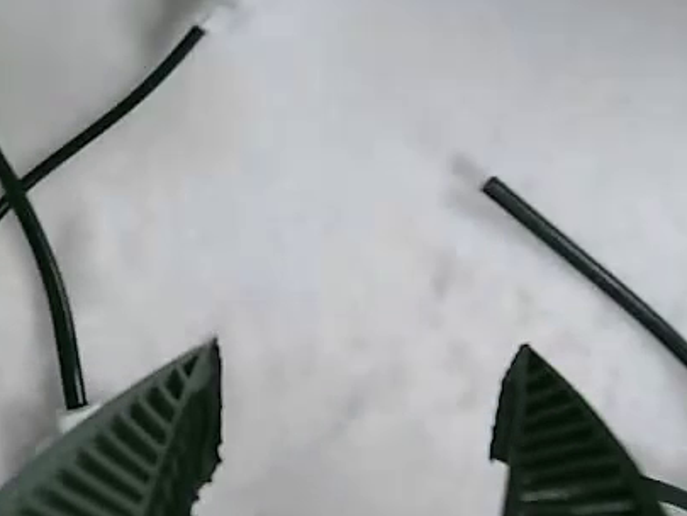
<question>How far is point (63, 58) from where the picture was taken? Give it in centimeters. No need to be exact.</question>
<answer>18 cm</answer>
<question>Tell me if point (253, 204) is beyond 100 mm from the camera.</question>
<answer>yes</answer>
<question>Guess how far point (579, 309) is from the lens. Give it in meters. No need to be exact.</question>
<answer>0.22 m</answer>
